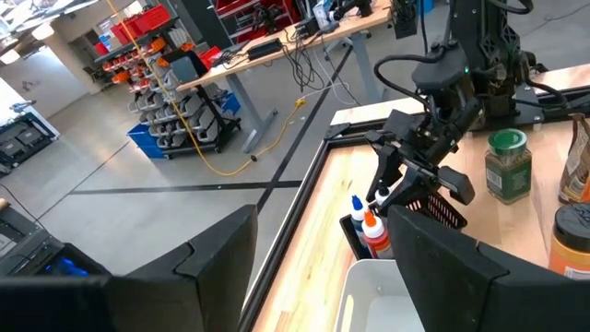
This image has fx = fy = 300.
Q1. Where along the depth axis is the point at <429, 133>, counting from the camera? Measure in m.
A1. 0.389

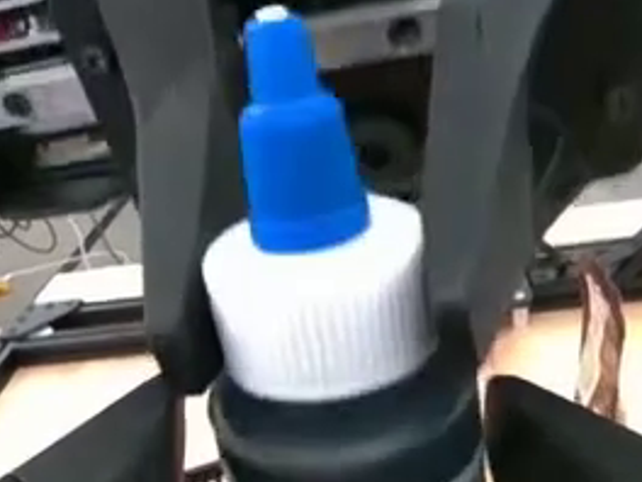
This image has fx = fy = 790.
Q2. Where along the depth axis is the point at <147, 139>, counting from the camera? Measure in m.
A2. 0.110

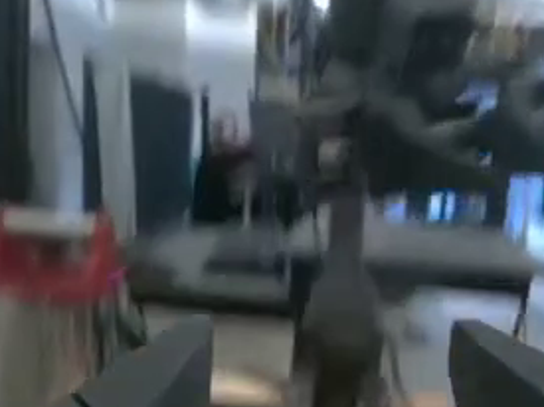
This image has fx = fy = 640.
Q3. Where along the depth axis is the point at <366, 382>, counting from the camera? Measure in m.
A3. 0.680

